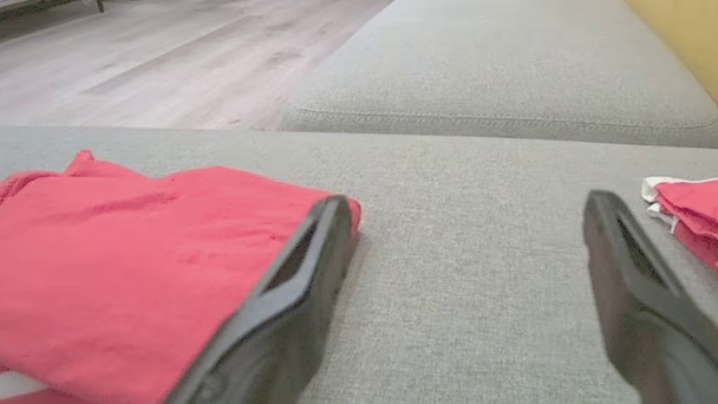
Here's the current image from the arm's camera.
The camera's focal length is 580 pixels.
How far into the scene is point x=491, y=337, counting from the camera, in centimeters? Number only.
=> 26.3
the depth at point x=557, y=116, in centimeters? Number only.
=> 61.6
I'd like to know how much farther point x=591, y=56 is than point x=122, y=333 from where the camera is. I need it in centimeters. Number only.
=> 50.1
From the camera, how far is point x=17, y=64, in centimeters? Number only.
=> 224.6
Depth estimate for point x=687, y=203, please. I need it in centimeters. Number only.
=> 30.2
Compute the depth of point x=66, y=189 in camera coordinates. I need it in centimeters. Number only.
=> 33.6
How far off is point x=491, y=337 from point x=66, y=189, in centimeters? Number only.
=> 23.6
